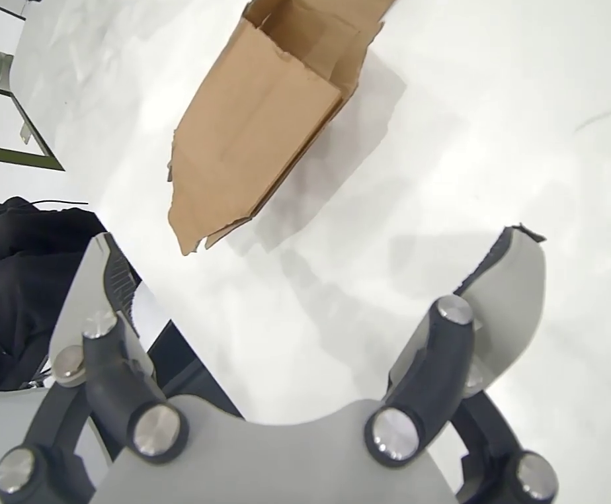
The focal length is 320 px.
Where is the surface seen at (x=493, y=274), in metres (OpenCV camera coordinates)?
(0.050, 0.006, 0.087)

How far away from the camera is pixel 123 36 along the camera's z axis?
11.55 inches

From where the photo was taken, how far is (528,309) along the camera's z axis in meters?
0.085

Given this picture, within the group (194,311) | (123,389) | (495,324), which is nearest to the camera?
(123,389)

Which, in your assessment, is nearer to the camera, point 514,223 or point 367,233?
point 514,223

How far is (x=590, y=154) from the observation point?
15.1 centimetres

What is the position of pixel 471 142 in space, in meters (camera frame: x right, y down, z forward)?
(0.092, -0.061, 0.173)

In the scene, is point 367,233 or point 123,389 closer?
point 123,389

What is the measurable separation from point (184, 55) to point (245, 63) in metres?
0.148

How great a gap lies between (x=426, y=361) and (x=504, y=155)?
144 millimetres

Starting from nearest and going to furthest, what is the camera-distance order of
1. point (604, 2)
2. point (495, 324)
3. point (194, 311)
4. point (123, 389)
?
point (123, 389) → point (495, 324) → point (604, 2) → point (194, 311)

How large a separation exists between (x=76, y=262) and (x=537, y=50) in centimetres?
83.4

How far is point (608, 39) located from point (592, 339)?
0.150m

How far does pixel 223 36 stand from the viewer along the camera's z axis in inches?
9.35

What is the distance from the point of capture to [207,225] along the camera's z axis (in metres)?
0.188

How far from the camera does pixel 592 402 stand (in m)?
0.165

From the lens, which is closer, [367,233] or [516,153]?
[516,153]

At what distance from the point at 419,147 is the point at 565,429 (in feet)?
0.561

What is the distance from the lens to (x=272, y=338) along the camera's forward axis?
9.85 inches

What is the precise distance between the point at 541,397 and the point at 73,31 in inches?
22.43

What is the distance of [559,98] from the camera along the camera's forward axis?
153 millimetres

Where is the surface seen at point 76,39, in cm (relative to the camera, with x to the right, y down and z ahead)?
(-28.7, -26.2, 33.4)

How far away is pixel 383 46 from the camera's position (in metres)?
0.186
